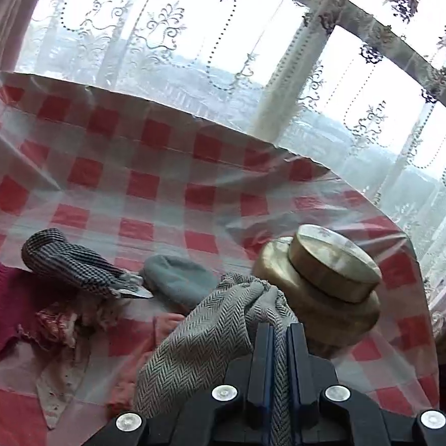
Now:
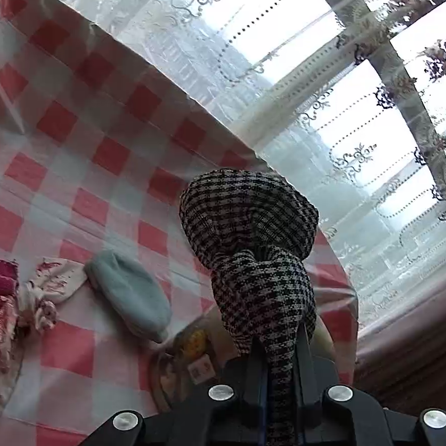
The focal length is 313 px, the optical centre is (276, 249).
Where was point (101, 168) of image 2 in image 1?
[137, 198]
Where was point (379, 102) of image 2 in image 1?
[368, 59]
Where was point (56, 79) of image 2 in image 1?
[73, 139]
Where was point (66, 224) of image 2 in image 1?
[116, 246]
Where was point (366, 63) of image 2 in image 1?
[338, 29]
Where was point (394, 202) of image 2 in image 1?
[425, 150]
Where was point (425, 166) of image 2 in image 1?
[438, 103]
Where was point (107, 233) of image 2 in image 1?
[156, 245]
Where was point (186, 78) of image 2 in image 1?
[185, 102]
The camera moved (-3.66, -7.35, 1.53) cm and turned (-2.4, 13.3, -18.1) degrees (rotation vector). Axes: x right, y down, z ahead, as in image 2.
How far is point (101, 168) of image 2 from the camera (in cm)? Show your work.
Match in image 1: (137, 198)
Lens distortion: too large to triangulate
Depth by eye: about 42.7 cm
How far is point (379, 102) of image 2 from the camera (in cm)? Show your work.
Match in image 1: (368, 59)
Lens distortion: too large to triangulate
Depth by eye: about 69.8 cm
